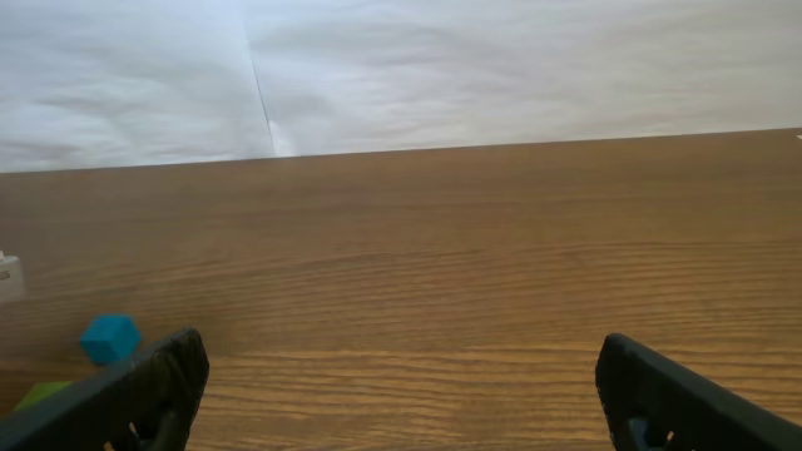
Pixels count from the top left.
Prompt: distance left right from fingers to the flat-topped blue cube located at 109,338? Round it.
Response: 0.23 meters to the left

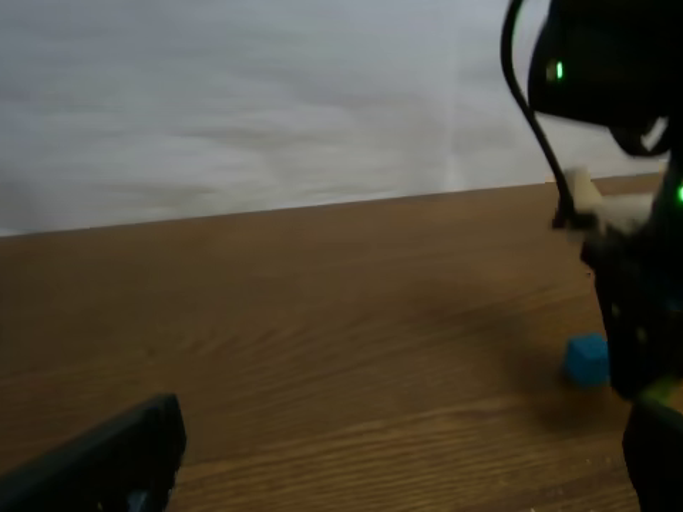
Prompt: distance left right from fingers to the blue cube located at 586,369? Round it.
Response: 0.13 meters to the right

